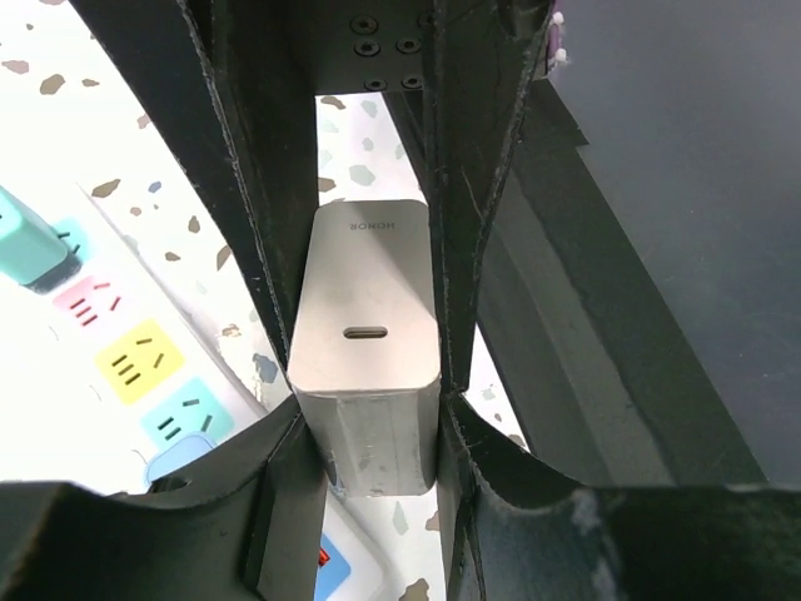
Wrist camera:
(1) How far is it, along the gripper's heading, from the fingertips to the white power strip near x=170, y=397? (in cm) Roughly is fine. Number only.
Solution: 4
(2) What direction, left or right, puts the gripper in line with the white power strip near x=170, y=397?
Solution: left
